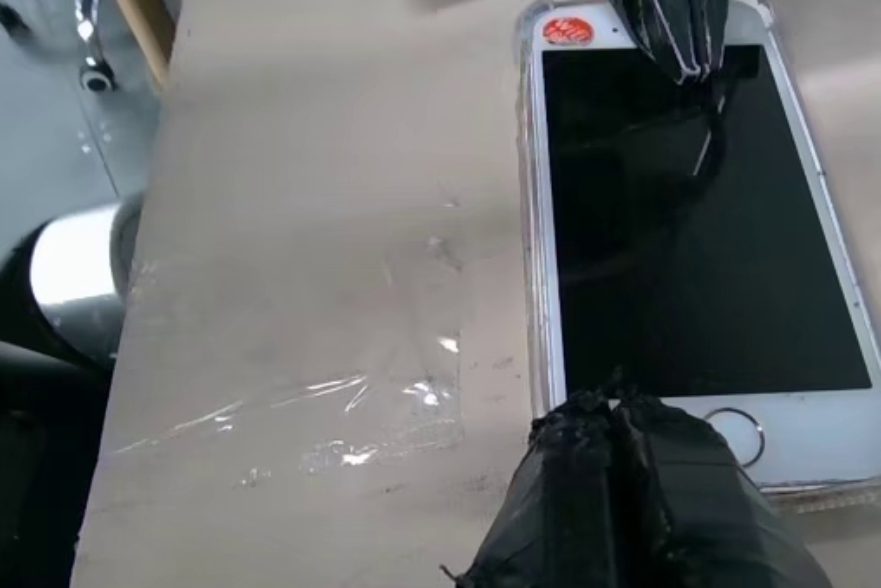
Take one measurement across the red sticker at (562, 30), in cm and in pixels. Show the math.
True size ≈ 1.2 cm
Opposite edges: (543, 30), (593, 30)
Apparent size = 593 - 543 = 50 px
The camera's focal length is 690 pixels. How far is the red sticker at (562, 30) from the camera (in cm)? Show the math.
Depth = focal length · true size / apparent size = 690 · 1.2 / 50 = 16.6 cm
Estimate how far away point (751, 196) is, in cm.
13.2
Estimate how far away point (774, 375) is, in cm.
11.5
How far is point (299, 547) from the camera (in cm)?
11.1
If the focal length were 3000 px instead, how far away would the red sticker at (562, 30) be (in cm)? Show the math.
Depth = focal length · true size / apparent size = 3000 · 1.2 / 50 = 72.0 cm
